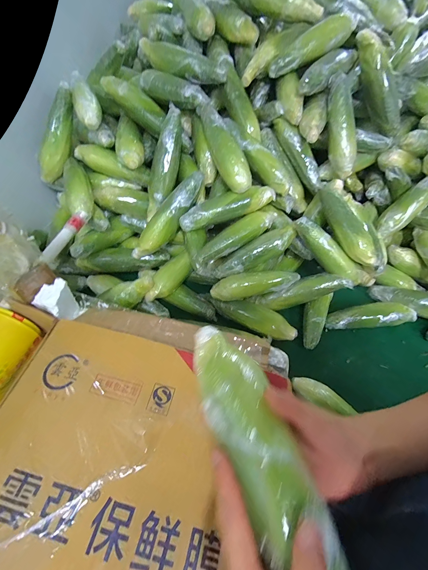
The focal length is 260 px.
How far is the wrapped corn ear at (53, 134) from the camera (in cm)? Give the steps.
Endpoints: (68, 85), (44, 183)
Real size: about 26.3 cm
Apparent size = sqrt((68 - 44)^2 + (183 - 85)^2) = 101 px
Depth = focal length * real size / apparent size = 260 * 26.3 / 101 = 67.7 cm
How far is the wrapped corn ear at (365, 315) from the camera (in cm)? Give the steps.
Endpoints: (325, 321), (416, 313)
Real size: about 23.5 cm
Apparent size = sqrt((416 - 325)^2 + (321 - 313)^2) = 91 px
Depth = focal length * real size / apparent size = 260 * 23.5 / 91 = 67.1 cm
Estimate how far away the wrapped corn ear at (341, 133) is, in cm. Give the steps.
Endpoints: (341, 72), (343, 181)
Real size: about 27.5 cm
Apparent size = sqrt((343 - 341)^2 + (181 - 72)^2) = 109 px
Depth = focal length * real size / apparent size = 260 * 27.5 / 109 = 65.6 cm
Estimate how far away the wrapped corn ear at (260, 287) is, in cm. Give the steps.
Endpoints: (210, 292), (299, 275)
Real size: about 22.7 cm
Apparent size = sqrt((299 - 210)^2 + (292 - 275)^2) = 91 px
Depth = focal length * real size / apparent size = 260 * 22.7 / 91 = 64.9 cm
